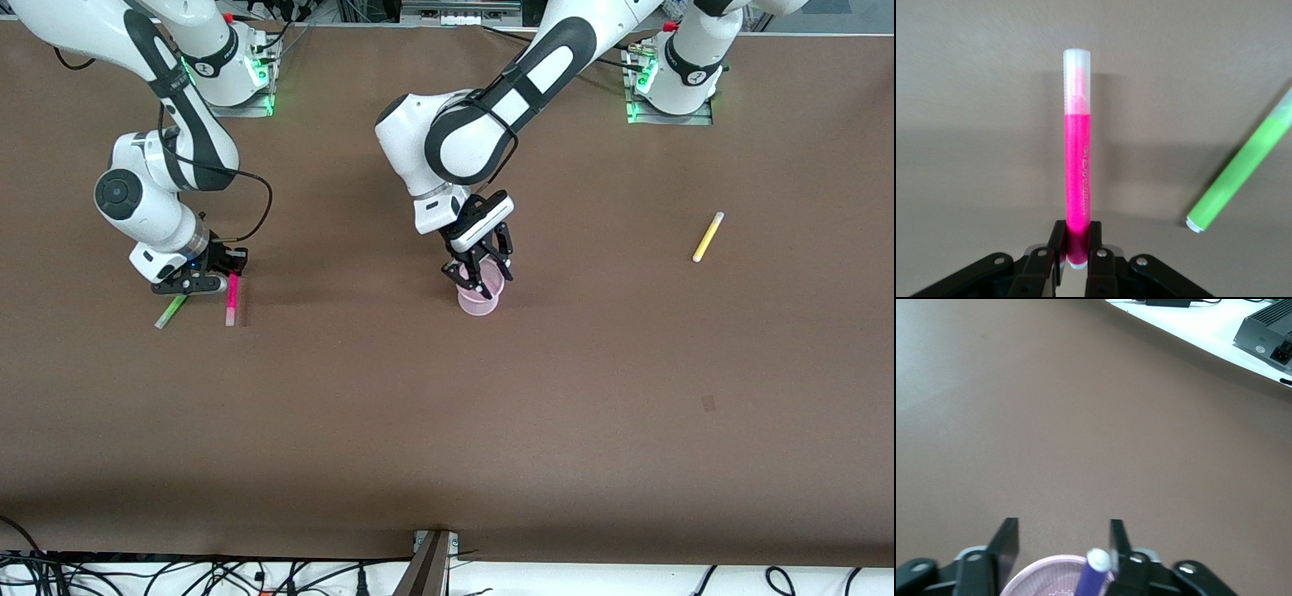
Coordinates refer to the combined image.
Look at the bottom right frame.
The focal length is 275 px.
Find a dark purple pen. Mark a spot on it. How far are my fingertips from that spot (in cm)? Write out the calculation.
Where the fingertips would meet: pixel (1063, 532), depth ≈ 16.4 cm
Dark purple pen: pixel (1094, 573), depth ≈ 14.8 cm
Forward = object depth - fingertip depth = 14.8 - 16.4 = -1.6 cm
Right of the fingertips ≈ 1.8 cm
Down from the fingertips ≈ 1.6 cm
Straight-line distance = sqrt(forward^2 + right^2 + down^2) = sqrt((-1.6)^2 + 1.8^2 + 1.6^2) = 2.9 cm
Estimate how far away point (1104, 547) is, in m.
0.28
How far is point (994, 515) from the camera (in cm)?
29.5
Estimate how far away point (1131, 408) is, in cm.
40.7
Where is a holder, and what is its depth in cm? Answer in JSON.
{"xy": [1046, 576], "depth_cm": 24.4}
